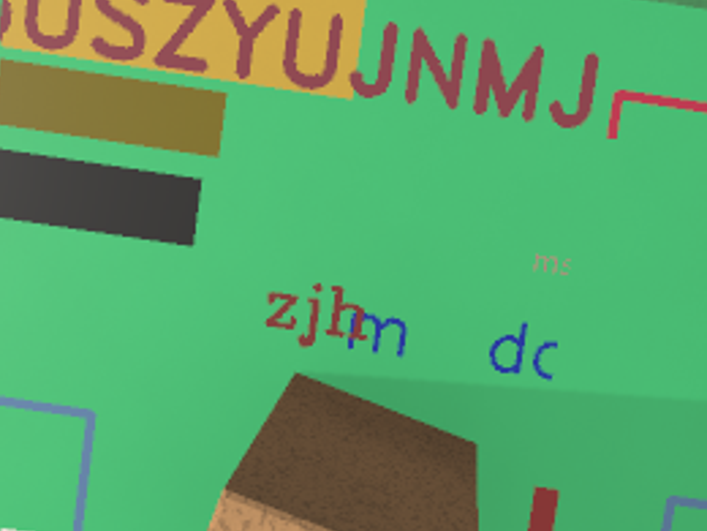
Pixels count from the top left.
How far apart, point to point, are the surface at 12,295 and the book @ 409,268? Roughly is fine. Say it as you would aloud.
three inches

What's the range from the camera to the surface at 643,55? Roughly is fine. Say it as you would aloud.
eleven inches

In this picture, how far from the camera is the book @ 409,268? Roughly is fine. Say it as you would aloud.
eleven inches

